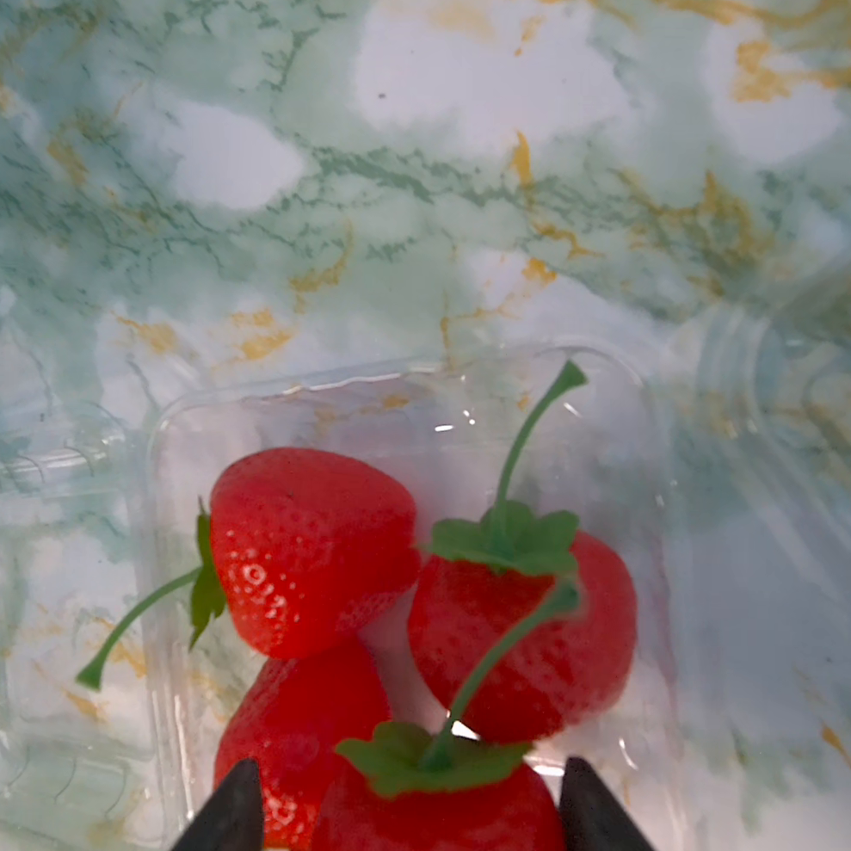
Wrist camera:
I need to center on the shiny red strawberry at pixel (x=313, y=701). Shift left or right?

left

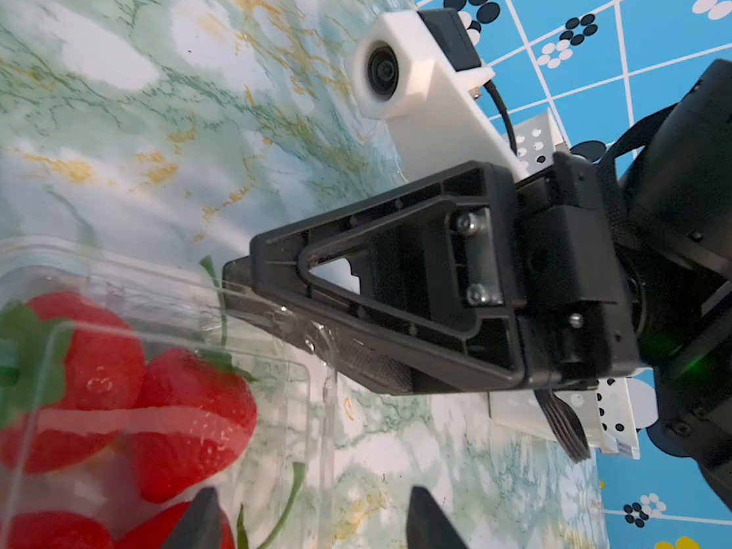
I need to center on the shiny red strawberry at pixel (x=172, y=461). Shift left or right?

left

